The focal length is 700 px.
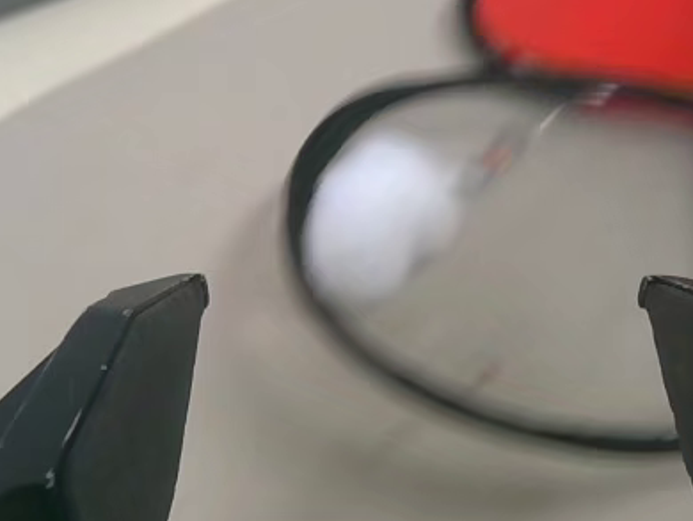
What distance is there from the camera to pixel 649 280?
10.3 cm

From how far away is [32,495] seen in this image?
0.192ft

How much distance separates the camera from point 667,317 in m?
0.10

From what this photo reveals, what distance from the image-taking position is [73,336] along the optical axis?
0.07m

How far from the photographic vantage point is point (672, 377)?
94 millimetres
